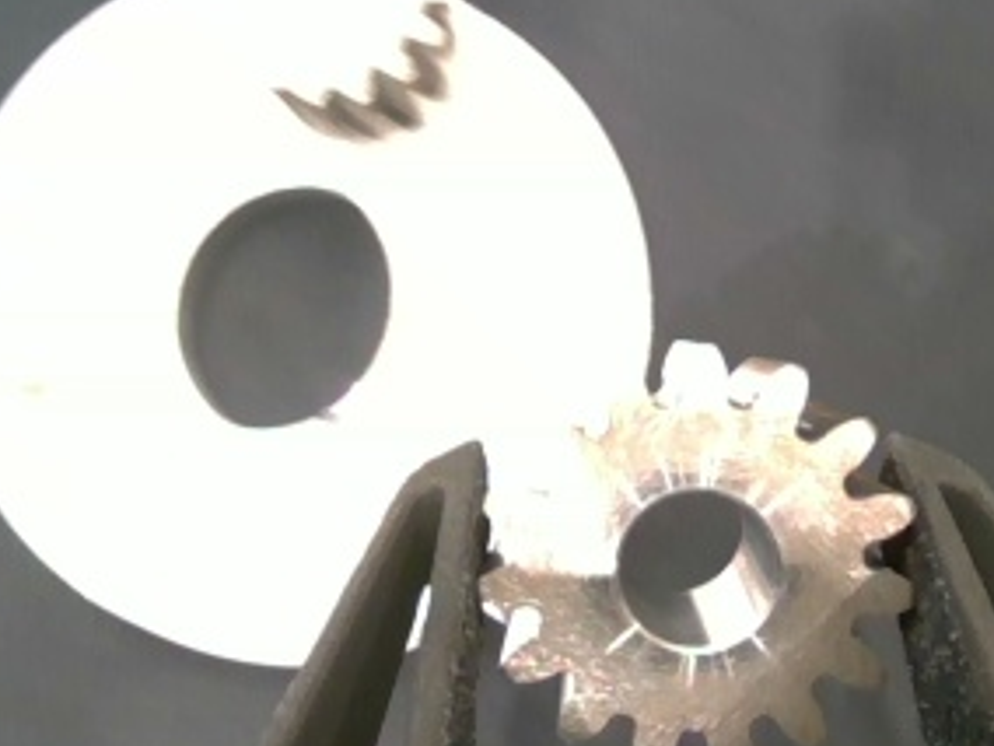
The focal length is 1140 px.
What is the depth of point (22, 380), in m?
0.222
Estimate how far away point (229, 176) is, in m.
0.227
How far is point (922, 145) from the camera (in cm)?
21.6
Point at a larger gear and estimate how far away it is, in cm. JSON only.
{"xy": [694, 653], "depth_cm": 10.9}
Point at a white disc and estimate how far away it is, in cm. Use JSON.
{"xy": [190, 513], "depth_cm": 22.2}
